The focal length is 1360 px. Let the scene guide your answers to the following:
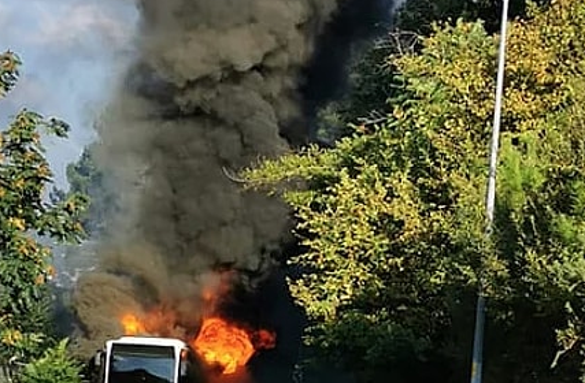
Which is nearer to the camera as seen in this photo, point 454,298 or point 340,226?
point 454,298

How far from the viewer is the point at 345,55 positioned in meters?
45.0

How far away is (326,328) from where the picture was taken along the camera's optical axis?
26.1 m

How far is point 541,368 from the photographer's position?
771 inches

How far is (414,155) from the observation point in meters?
27.4

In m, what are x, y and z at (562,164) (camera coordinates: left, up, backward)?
(-3.70, 0.37, -18.73)

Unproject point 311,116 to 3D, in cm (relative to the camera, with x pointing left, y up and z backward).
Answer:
(-64, 248, -4525)

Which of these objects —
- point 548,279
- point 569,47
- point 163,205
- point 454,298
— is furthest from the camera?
point 163,205

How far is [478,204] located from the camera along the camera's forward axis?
2069cm

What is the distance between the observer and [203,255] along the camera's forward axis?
4564 cm

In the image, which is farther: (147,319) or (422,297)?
(147,319)

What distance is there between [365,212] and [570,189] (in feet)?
28.6

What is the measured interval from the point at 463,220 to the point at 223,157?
24336mm

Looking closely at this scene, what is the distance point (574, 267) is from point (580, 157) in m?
2.26

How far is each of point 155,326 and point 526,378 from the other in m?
28.2

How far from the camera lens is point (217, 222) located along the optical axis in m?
44.9

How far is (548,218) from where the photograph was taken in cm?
1811

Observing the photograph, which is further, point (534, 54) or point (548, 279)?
point (534, 54)

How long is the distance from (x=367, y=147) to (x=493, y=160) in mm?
9723

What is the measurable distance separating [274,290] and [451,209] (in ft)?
77.9

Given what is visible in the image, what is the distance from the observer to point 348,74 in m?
45.1

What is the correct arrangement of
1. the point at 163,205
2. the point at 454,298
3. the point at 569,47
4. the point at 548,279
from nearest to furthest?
the point at 548,279
the point at 454,298
the point at 569,47
the point at 163,205

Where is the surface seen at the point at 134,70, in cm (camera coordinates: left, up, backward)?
(511, 393, -4419)
